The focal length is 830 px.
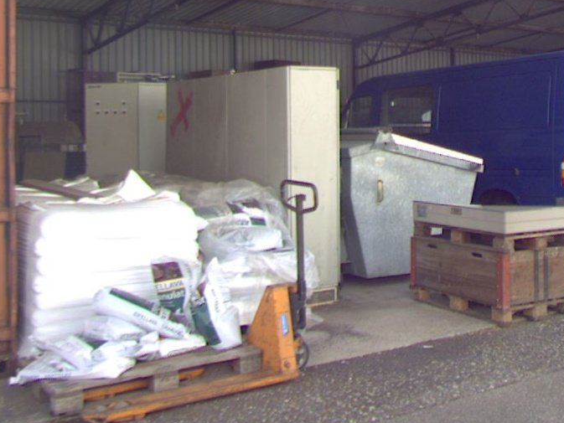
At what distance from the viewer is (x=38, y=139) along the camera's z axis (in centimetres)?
1639

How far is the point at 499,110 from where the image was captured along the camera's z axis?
9364mm

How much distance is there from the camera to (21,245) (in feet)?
18.6

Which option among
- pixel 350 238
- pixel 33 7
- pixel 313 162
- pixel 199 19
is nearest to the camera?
pixel 313 162

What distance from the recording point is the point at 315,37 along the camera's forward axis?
22406 millimetres

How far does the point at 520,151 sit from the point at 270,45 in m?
13.5

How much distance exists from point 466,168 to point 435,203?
4.85 ft

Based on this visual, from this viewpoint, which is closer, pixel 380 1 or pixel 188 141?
pixel 188 141

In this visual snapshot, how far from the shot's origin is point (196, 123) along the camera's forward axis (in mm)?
8606

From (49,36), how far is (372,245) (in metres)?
13.3

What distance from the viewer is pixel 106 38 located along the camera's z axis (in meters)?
17.7

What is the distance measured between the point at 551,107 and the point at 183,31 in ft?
43.6

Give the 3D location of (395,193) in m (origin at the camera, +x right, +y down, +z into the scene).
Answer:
(1.07, -0.16, 7.77)

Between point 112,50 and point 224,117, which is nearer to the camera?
point 224,117

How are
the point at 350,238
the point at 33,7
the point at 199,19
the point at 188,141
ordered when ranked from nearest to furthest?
1. the point at 350,238
2. the point at 188,141
3. the point at 33,7
4. the point at 199,19

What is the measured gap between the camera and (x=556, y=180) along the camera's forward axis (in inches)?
342

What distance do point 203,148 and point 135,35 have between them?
39.9 ft

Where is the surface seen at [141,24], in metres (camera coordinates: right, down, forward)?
(-3.25, -4.23, 19.79)

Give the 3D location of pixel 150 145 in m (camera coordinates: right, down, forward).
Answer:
(-1.48, -0.75, 9.89)

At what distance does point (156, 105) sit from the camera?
9.90 meters

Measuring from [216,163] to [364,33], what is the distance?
15.7 meters

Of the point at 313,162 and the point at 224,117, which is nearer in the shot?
the point at 313,162

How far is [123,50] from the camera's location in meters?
19.8
